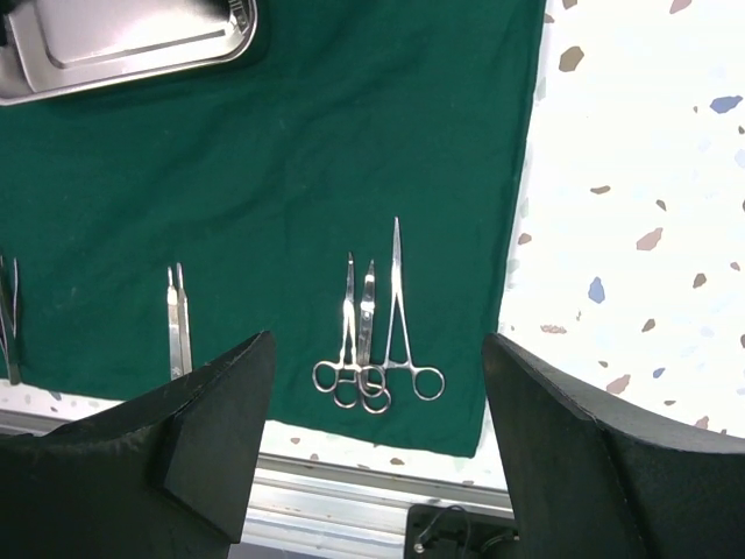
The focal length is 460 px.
find the forward offset of the cloth at <241, 171> from the fingertips along the approach axis
Tell me briefly.
Answer: Still 230 mm.
What left-right shift would put the TCP in line with the tray at <71, 46>? Tell me briefly.
Answer: From here, 258 mm to the left.
Sideways distance, fingertips to the cloth at <241, 171>? Tell me briefly.
Answer: For the cloth at <241, 171>: 114 mm to the left.
Give the along-axis distance from the fingertip plane to the tray at <71, 46>. Tell me briefly.
Answer: 313 mm along the approach axis.
